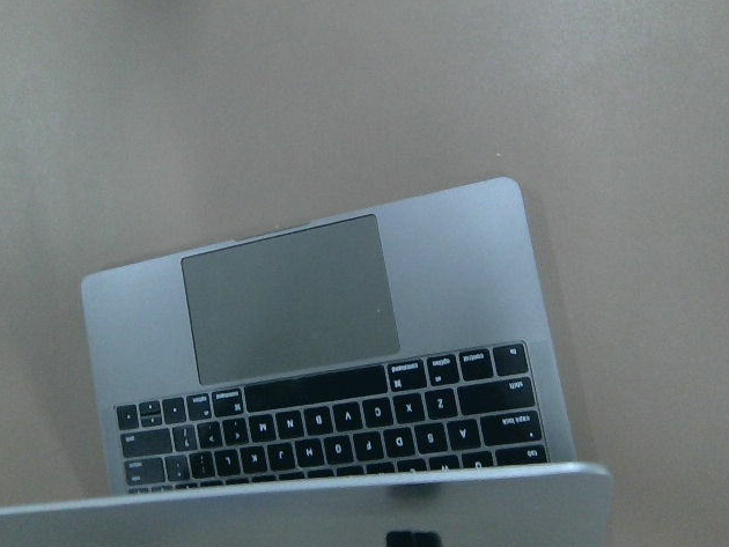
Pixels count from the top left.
distance from camera to the surface at column 456, row 435 ... 305 millimetres
farther object (the surface at column 588, row 52 | the surface at column 191, row 164) ... the surface at column 191, row 164
the surface at column 122, row 227 camera distance ... 380 millimetres
range the surface at column 188, row 146 to the surface at column 191, row 164 ... 13 millimetres
